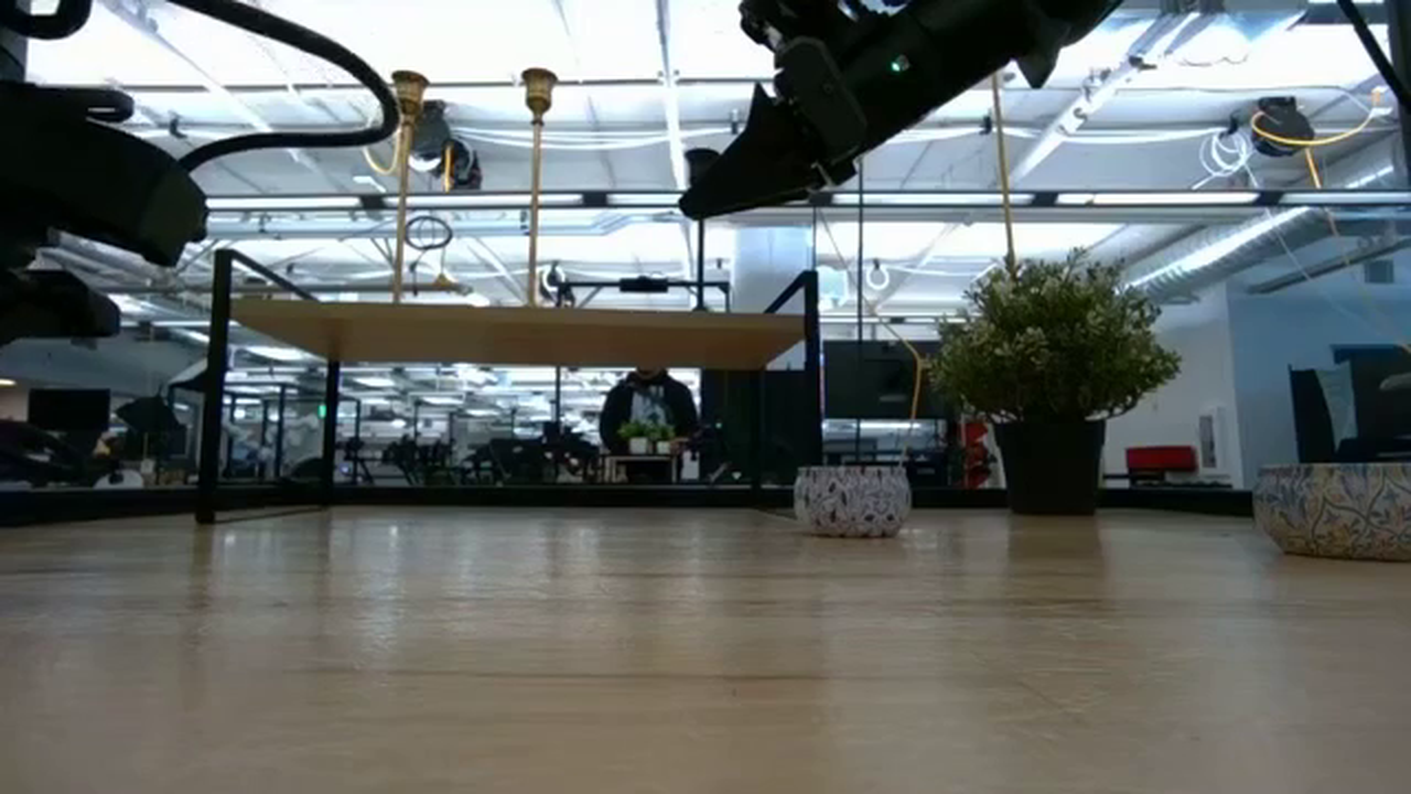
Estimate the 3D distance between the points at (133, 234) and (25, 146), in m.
0.04
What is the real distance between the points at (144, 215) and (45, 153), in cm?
3.1
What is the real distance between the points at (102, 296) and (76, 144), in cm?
9.9
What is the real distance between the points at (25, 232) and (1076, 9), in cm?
49.2
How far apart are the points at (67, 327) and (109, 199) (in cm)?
12.6
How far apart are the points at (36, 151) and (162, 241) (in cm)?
4.2
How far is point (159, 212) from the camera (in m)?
0.26
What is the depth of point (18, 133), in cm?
23.5
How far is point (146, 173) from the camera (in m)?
0.25
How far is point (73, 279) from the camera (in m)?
0.30
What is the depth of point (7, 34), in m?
0.26
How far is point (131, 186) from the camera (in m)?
0.24
